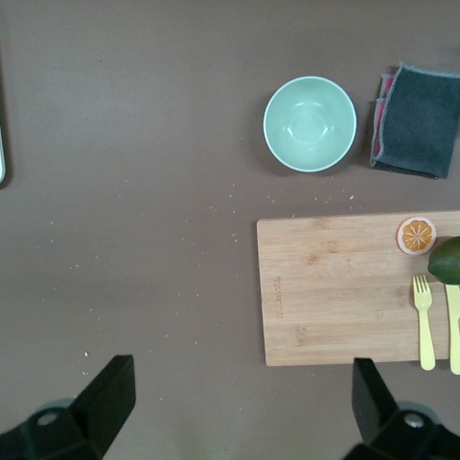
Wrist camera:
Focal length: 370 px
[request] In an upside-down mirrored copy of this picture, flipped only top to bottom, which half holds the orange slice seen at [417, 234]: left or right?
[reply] Right.
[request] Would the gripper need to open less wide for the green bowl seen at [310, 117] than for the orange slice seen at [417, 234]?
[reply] No.
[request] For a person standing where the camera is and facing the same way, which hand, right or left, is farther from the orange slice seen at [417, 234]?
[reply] Left.
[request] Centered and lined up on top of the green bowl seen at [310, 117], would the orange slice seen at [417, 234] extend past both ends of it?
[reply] No.
